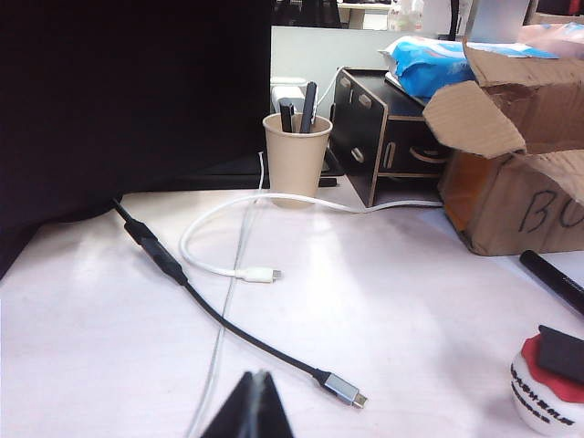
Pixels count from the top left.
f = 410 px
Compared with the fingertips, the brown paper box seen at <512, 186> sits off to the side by 18.9cm to the right.
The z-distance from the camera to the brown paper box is 35.7cm.
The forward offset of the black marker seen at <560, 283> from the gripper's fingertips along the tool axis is 22.9cm.
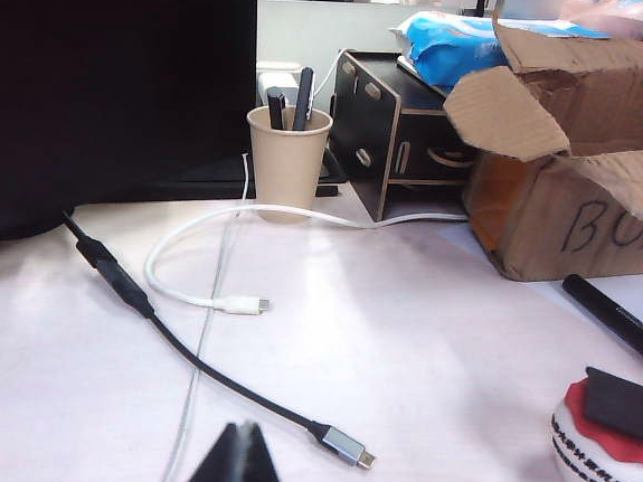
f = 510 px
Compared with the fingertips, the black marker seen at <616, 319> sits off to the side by 23.4cm to the right.
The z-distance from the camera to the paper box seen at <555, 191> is 35.5cm.
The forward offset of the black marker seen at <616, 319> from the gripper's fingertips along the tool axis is 22.5cm.
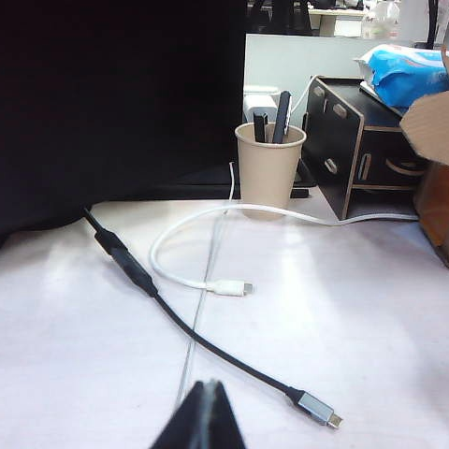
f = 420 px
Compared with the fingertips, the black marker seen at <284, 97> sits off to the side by 4.1cm to the right.
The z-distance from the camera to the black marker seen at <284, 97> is 46.4cm.
